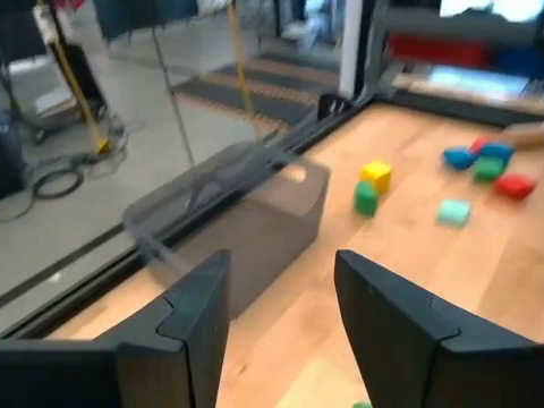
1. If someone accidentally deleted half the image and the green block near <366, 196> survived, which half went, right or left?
left
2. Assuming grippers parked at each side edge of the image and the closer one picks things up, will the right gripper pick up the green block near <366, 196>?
yes
